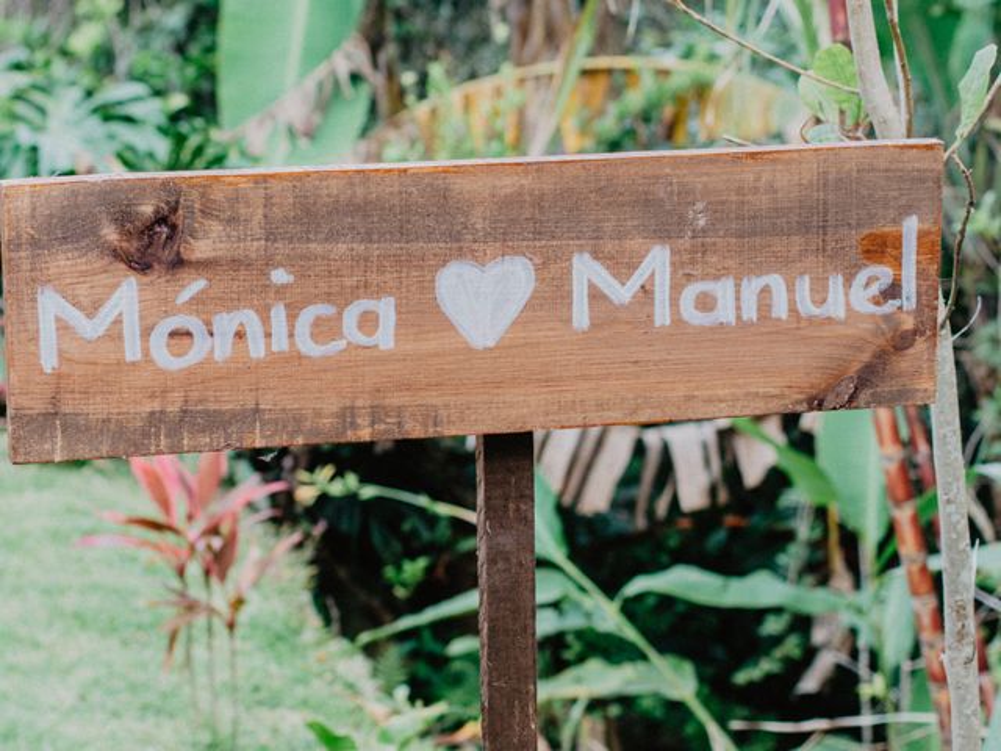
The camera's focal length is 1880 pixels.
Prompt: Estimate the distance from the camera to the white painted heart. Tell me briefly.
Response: Somewhere near 1.33 metres.

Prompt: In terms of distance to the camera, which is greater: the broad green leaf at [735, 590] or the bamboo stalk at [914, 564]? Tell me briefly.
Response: The broad green leaf is further.

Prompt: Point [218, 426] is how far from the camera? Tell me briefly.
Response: It's roughly 1.31 metres from the lens.

